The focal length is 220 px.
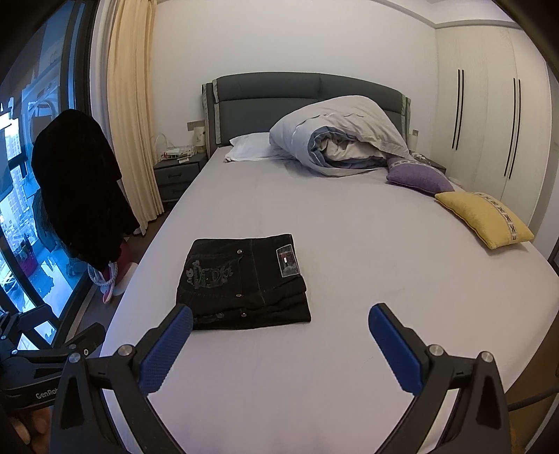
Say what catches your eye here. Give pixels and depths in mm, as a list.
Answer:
- rolled duvet (342, 136): 975 mm

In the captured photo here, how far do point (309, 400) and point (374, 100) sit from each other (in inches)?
84.50

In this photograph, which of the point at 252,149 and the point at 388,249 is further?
the point at 252,149

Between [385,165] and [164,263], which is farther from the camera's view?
[385,165]

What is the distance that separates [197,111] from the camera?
5.099 feet

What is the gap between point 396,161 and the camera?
1.070 meters

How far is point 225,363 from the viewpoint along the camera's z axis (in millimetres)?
294

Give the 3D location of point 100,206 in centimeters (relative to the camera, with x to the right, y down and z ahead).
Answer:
(-83.4, -15.9, 72.4)

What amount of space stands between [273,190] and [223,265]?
0.493 meters

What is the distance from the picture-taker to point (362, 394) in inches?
9.78

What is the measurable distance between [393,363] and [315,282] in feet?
1.222

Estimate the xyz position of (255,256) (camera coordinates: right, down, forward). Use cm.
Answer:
(-5.3, 3.4, 45.9)

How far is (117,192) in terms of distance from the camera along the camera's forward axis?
0.878 metres

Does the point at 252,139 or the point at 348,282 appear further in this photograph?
the point at 252,139

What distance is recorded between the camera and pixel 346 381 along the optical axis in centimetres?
27.0

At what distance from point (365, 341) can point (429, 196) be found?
90.0 centimetres

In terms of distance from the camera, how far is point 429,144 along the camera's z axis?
1.906 meters

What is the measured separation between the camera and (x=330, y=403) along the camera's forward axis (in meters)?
0.241
